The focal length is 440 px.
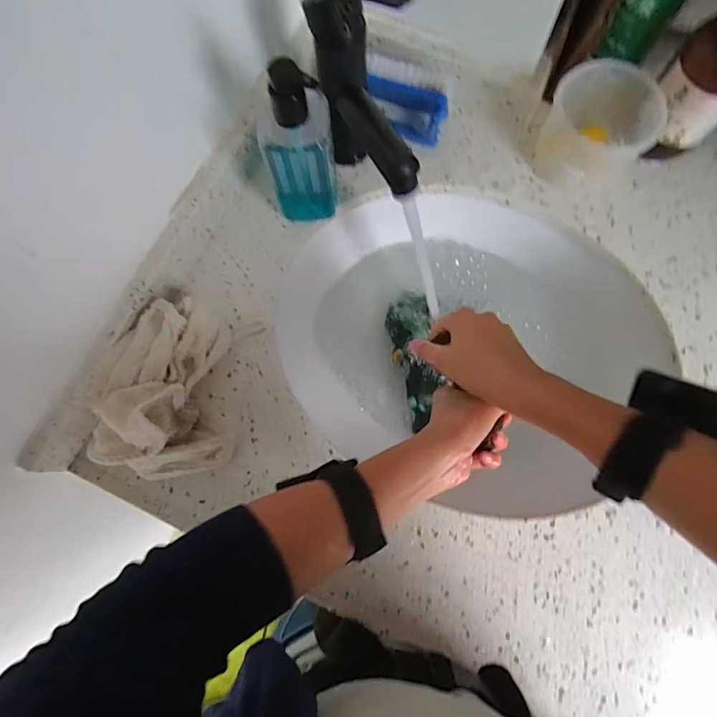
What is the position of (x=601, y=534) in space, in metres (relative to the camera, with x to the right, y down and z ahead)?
(0.218, 0.158, 0.397)

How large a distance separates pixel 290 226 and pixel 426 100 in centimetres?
19.2

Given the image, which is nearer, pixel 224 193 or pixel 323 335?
pixel 224 193

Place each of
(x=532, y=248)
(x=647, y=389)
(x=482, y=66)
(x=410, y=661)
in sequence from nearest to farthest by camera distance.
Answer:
(x=647, y=389) → (x=410, y=661) → (x=482, y=66) → (x=532, y=248)

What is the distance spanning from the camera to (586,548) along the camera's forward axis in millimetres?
394

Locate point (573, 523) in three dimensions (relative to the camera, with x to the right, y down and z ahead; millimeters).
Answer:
(195, 149, 399)

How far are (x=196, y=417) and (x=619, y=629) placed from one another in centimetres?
41.8

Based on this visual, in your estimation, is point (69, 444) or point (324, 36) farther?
point (69, 444)

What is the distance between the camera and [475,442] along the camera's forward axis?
0.347m

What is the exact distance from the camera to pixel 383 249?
580 millimetres

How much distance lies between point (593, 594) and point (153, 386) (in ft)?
1.398

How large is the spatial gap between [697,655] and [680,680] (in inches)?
1.01

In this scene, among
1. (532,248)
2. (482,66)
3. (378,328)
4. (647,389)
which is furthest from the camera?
(378,328)

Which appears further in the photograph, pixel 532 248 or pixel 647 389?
pixel 532 248

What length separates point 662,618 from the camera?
38.2cm

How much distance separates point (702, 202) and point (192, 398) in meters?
0.564

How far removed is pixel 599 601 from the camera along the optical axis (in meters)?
0.385

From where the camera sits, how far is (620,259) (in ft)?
1.511

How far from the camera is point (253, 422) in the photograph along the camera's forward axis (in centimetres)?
42.8

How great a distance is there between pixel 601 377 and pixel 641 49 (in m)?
0.338

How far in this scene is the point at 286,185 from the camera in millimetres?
406

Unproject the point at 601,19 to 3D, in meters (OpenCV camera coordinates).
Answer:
(0.231, -0.322, 0.420)

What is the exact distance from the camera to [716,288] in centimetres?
44.3
